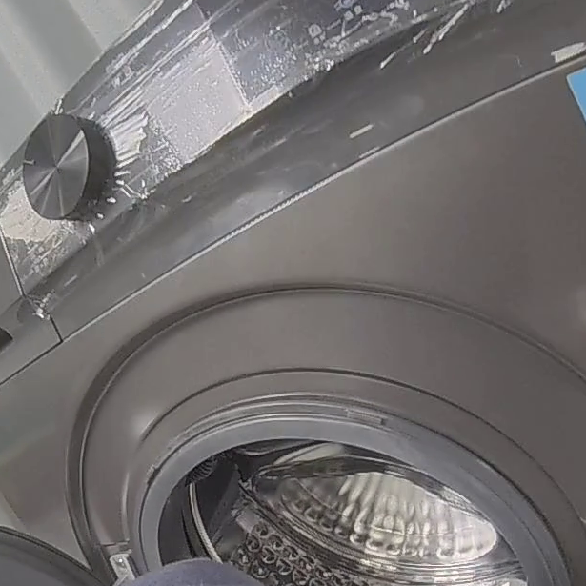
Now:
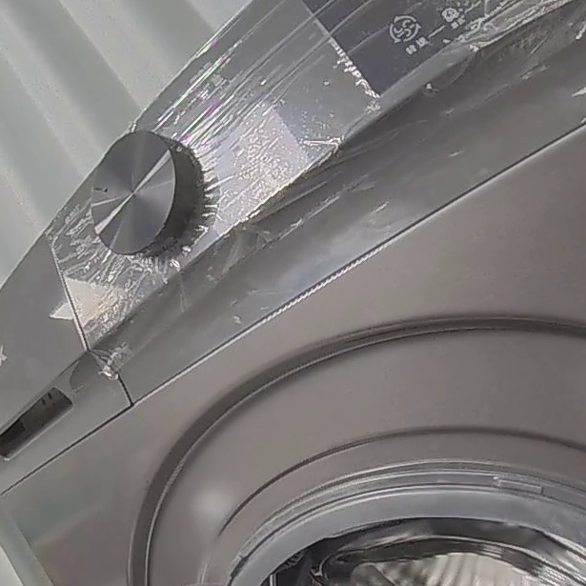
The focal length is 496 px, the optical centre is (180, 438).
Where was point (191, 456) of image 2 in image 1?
[114, 384]
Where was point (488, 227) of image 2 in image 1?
[339, 209]
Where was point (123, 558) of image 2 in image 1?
[62, 467]
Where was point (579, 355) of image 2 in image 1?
[414, 316]
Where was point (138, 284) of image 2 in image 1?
[62, 242]
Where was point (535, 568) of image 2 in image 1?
[439, 490]
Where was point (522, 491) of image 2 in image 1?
[371, 422]
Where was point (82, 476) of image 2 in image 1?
[24, 401]
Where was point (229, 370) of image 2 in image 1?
[138, 315]
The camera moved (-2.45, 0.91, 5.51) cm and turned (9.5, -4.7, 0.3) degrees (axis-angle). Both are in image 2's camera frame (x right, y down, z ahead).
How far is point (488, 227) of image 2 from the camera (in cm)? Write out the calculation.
Match in image 1: (339, 209)
Lens distortion: too large to triangulate
Depth ≈ 15.2 cm
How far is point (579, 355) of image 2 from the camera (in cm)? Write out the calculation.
Match in image 1: (414, 316)
Lens distortion: too large to triangulate
Depth ≈ 15.3 cm
